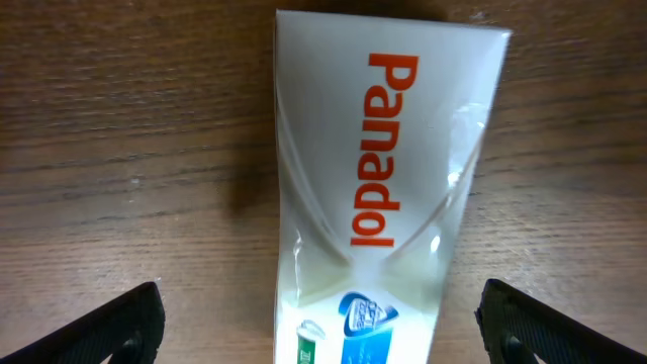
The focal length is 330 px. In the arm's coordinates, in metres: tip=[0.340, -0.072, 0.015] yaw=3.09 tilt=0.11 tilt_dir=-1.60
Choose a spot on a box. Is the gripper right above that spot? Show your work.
Box: pixel (389, 172)
Where the gripper would land: (321, 299)
Error right in the image: about 0.016 m
Error up in the image: about 0.041 m
Image right, in the arm's axes = (cos(yaw), sin(yaw)) = (cos(3.09), sin(3.09)) = (-0.999, 0.052)
Image up, in the arm's axes = (-sin(yaw), cos(yaw)) = (-0.052, -0.999)
Move = error right * image right + error up * image up = 0.016 * (-0.999, 0.052) + 0.041 * (-0.052, -0.999) = (-0.018, -0.040) m
New position = tip + move = (0.340, -0.072) + (-0.018, -0.040) = (0.322, -0.112) m
Length of the move = sqrt((-0.018)^2 + (-0.040)^2) = 0.044 m
Lined up (within 0.02 m)? 0.044 >= 0.02, so no
